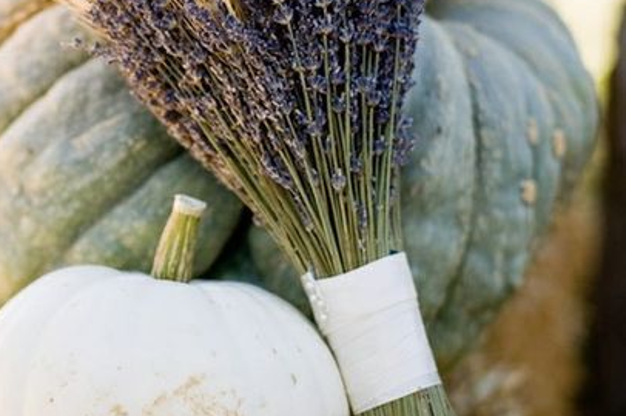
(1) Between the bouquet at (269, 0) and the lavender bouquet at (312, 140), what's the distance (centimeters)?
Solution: 7.0 centimeters
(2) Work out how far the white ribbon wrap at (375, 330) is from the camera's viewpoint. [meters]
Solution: 0.849 meters
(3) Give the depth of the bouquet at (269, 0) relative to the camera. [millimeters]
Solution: 842 millimeters
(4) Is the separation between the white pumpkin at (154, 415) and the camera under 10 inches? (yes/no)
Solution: no
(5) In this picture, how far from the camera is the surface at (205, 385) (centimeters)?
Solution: 80.5 centimeters
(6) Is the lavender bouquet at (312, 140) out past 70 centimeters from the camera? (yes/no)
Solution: yes
